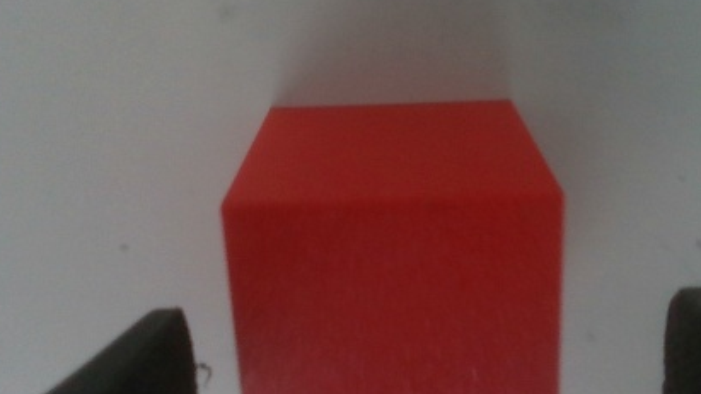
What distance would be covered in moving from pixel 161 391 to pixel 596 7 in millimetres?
97

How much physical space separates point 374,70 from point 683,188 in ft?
0.213

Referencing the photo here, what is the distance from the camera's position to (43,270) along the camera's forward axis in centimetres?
16.2

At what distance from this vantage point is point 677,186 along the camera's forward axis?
147mm

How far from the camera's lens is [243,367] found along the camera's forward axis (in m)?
0.113

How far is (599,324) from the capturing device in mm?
158

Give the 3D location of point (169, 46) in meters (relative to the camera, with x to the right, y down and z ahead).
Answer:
(-0.033, -0.028, 0.144)

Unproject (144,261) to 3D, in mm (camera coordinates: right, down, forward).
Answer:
(-41, 13, 160)

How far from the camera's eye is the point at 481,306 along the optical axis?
10.9 cm

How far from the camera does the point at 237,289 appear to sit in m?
0.109

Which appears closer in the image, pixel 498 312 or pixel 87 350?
pixel 498 312

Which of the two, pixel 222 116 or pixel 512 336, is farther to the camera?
pixel 222 116

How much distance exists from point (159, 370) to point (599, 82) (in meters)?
0.092

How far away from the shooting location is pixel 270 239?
10.7 cm

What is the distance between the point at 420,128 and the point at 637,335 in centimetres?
6.8

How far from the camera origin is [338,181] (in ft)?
0.368

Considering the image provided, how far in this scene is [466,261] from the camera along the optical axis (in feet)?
0.350

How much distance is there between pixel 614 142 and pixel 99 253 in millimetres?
104

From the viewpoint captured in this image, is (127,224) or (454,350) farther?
(127,224)

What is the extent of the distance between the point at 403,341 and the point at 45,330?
3.52 inches

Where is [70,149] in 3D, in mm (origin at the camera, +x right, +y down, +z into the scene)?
(-53, -9, 152)
